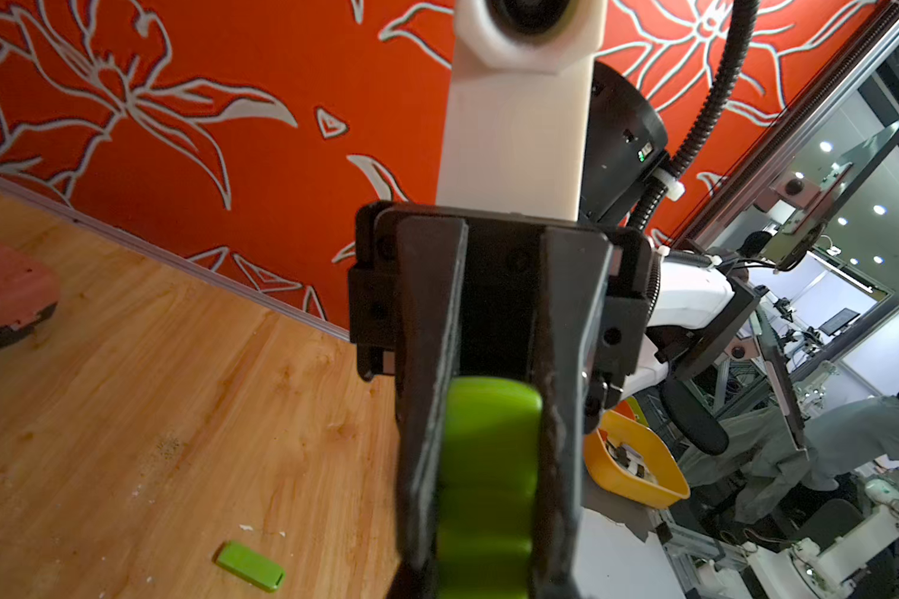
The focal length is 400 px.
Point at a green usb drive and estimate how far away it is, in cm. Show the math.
Location: (238, 560)
Endpoints: (220, 549), (281, 582)
Apparent span = sqrt((281 - 220)**2 + (582 - 549)**2) = 69 px
Real span ~ 5.9 cm
Depth = focal length * real span / apparent span = 400 * 5.9 / 69 = 34.2 cm
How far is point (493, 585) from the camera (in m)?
0.079
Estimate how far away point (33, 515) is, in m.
0.304
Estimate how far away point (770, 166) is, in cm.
62.3
